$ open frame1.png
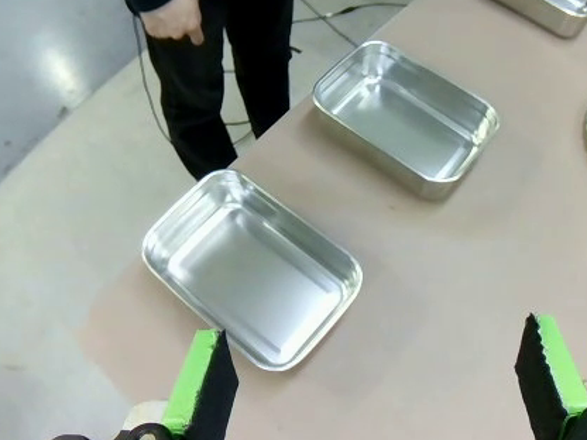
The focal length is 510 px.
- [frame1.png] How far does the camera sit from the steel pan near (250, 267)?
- 20.1 in.
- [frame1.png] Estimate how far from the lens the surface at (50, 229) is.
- 61.9 in.
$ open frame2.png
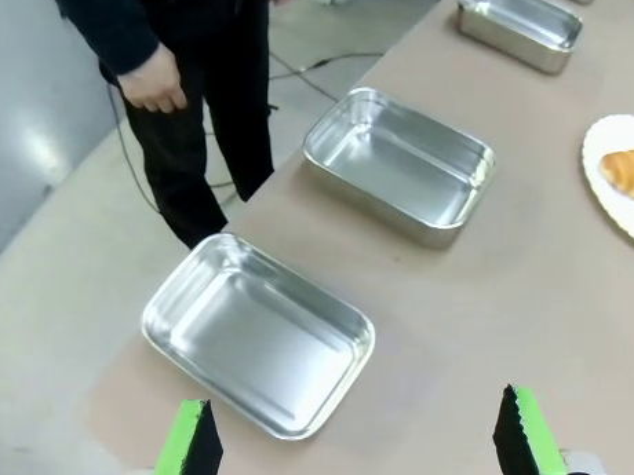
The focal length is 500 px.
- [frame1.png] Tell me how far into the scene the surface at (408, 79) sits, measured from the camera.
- 22.6 in.
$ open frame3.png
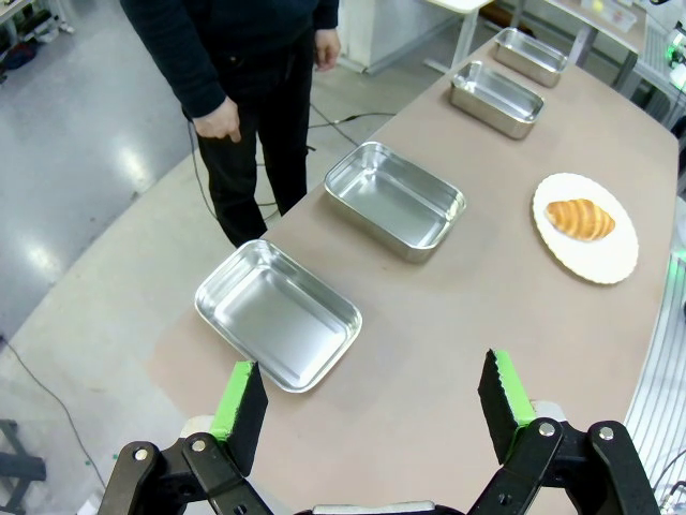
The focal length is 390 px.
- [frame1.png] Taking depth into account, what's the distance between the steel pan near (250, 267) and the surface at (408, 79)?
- 11.1 in.
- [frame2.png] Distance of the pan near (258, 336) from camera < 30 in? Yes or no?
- Yes.
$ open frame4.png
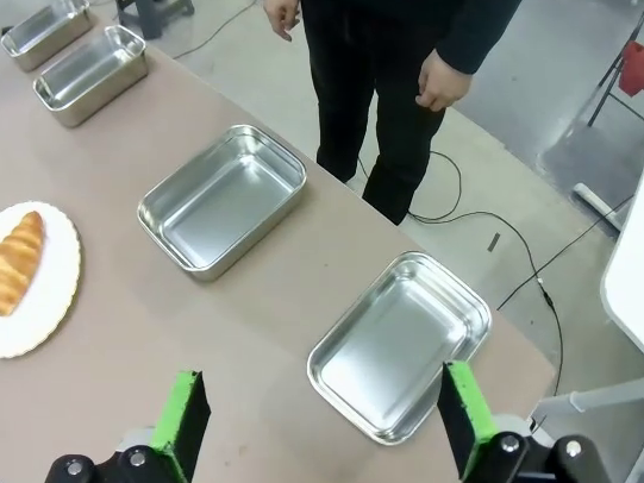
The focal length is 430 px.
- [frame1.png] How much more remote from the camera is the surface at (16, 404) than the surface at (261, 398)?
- 34.2 in.
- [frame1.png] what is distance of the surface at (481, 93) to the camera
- 23.5 in.
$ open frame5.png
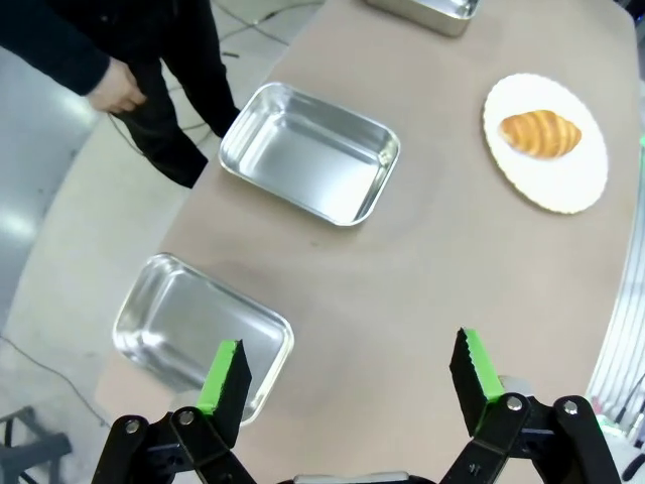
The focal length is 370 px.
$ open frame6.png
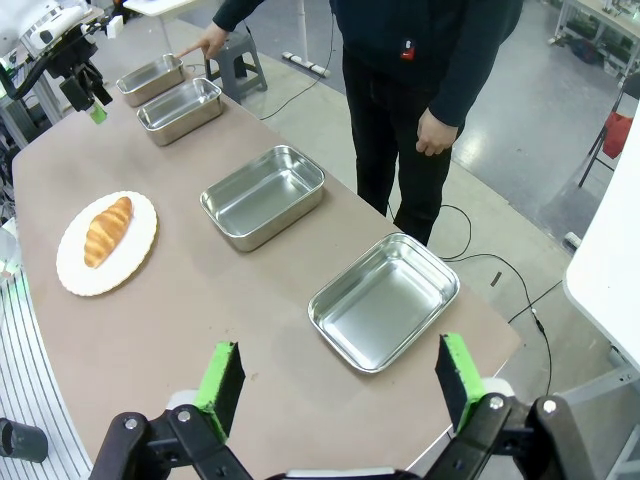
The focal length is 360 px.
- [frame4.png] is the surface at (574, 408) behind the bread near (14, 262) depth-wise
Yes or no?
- Yes.
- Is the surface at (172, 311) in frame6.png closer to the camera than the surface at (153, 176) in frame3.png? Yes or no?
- Yes.
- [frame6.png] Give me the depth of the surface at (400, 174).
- 42.9 in.
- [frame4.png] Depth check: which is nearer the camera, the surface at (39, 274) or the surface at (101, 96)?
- The surface at (39, 274).
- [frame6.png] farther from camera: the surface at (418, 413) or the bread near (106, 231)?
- The bread near (106, 231).
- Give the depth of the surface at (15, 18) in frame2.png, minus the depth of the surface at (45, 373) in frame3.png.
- 39.8 in.
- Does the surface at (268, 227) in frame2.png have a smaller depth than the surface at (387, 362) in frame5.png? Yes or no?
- No.
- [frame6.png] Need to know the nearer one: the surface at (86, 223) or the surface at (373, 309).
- The surface at (373, 309).
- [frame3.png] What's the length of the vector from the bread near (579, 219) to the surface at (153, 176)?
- 72.6 in.
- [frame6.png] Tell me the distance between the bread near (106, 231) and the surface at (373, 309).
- 18.2 in.
